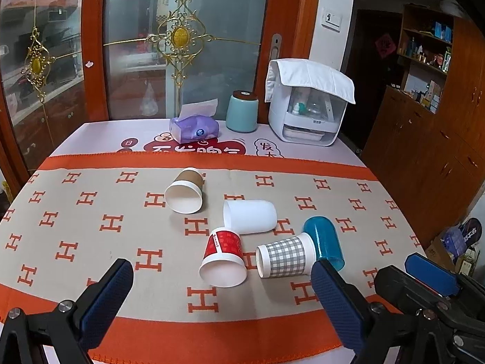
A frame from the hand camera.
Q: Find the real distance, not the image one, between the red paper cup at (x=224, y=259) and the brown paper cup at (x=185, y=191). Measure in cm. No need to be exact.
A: They're about 17 cm apart.
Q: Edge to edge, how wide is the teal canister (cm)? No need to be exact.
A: My estimate is 11 cm.
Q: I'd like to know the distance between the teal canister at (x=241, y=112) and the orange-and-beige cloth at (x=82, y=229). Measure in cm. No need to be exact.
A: About 60 cm, straight-line.
